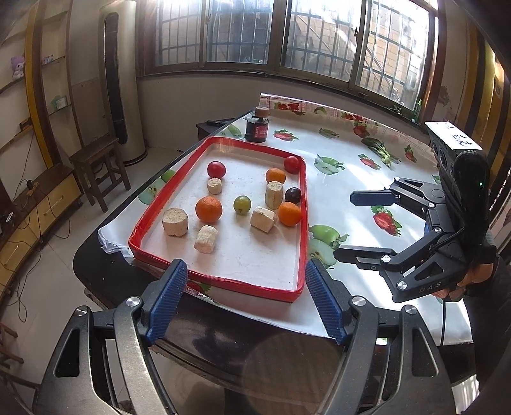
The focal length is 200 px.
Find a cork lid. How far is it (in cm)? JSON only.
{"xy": [262, 111], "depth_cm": 44.8}
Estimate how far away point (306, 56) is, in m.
1.193
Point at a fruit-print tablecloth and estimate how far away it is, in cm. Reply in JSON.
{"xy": [351, 166], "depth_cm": 45.6}
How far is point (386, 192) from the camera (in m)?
0.183
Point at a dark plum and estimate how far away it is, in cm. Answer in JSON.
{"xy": [292, 195], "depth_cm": 31.1}
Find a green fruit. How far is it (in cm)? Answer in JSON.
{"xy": [242, 204], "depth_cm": 27.9}
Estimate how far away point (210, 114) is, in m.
1.609
